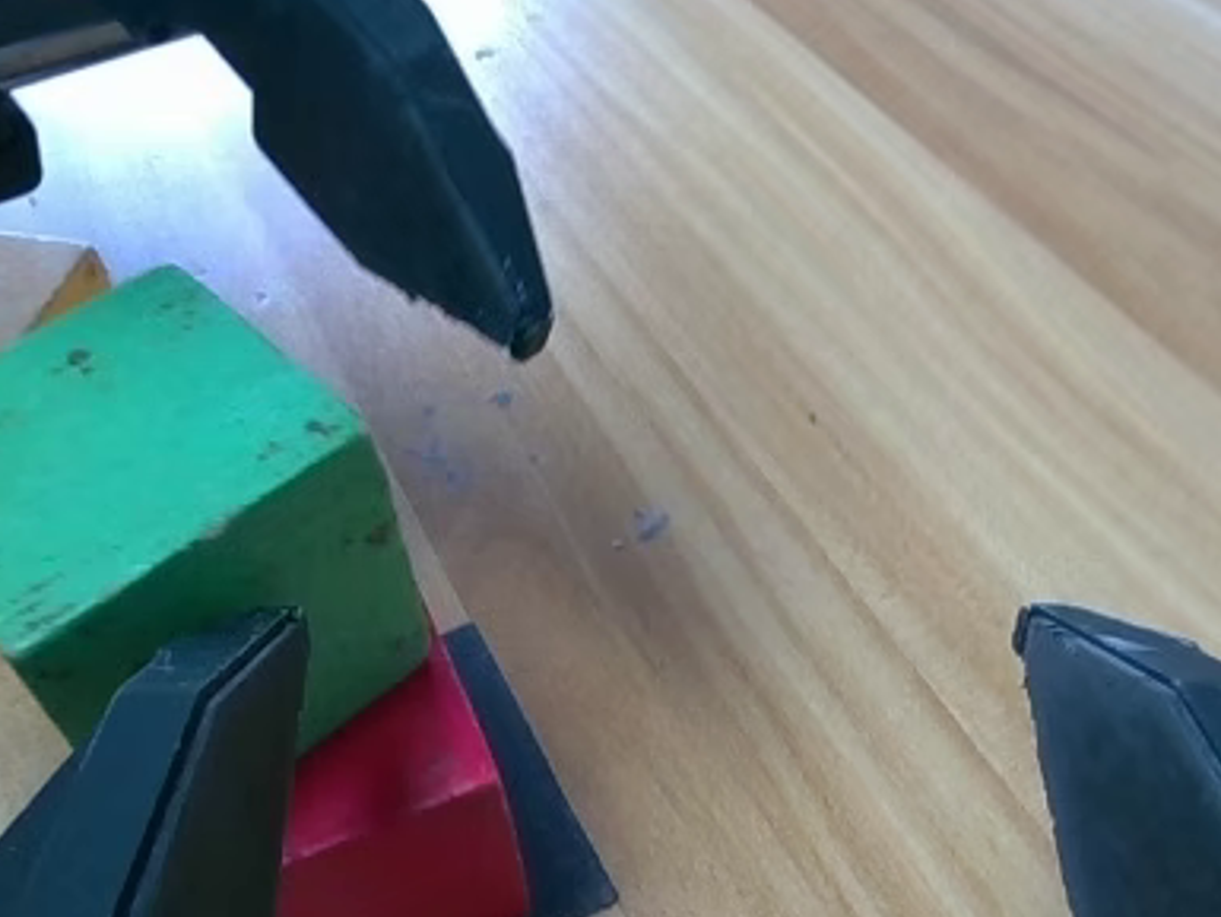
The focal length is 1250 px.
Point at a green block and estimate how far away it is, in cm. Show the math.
Location: (128, 480)
Edge pixels: (2, 650), (342, 401)
Size in the image = sqrt((342 - 2)**2 + (650 - 401)**2) = 421 px
Real size ~ 3.9 cm
Depth = focal length * real size / size in the image = 1250 * 3.9 / 421 = 11.6 cm
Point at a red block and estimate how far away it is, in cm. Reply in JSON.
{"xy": [404, 874], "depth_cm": 14.7}
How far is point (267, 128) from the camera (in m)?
0.152
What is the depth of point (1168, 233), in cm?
24.7
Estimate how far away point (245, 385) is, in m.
0.125
